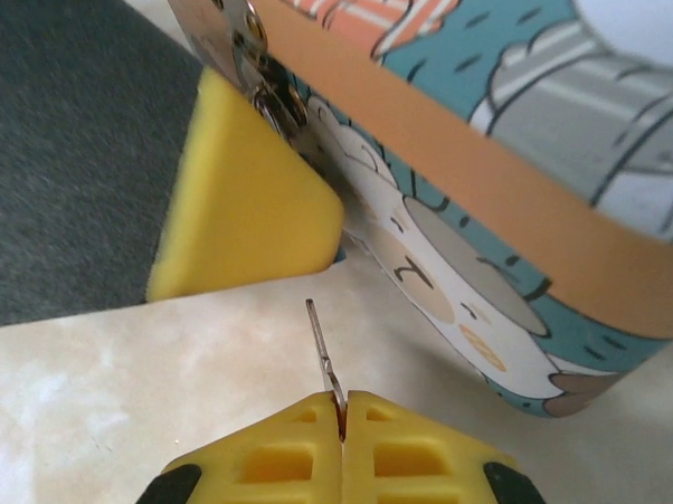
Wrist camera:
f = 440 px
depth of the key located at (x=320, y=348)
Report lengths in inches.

Roughly 5.0 in.

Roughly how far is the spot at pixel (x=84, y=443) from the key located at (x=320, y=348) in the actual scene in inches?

Roughly 3.2 in.

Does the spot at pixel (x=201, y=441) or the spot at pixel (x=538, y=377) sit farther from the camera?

The spot at pixel (x=201, y=441).

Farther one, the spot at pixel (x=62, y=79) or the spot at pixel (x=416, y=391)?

The spot at pixel (x=416, y=391).

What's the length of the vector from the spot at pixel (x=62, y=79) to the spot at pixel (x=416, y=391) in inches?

Roughly 4.0 in.

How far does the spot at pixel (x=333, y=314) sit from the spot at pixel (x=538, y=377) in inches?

Roughly 2.6 in.

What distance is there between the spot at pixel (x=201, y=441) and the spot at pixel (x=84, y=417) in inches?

Roughly 1.7 in.

